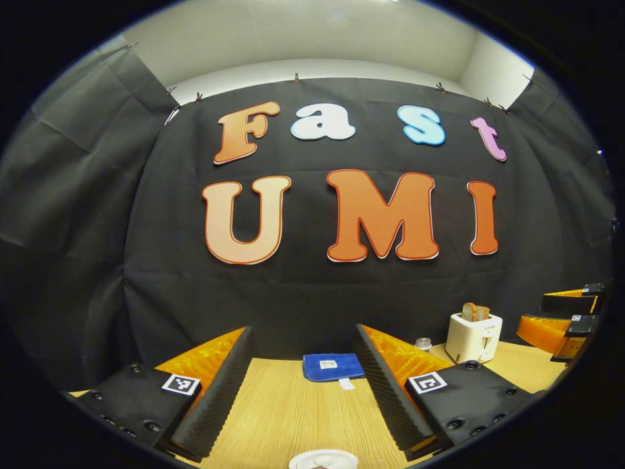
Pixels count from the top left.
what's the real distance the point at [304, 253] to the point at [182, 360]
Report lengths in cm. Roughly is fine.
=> The segment joining the point at [304, 253] and the point at [182, 360] has a length of 53 centimeters.
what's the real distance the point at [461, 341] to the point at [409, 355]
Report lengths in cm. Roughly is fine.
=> The segment joining the point at [461, 341] and the point at [409, 355] has a length of 55 centimeters.
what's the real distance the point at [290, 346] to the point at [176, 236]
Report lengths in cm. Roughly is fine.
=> The segment joining the point at [290, 346] and the point at [176, 236] has a length of 57 centimeters.
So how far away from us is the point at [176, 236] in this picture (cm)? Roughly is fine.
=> Measured from the camera, the point at [176, 236] is 62 centimeters away.
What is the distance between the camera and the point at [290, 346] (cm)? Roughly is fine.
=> The range from the camera to the point at [290, 346] is 59 centimeters.
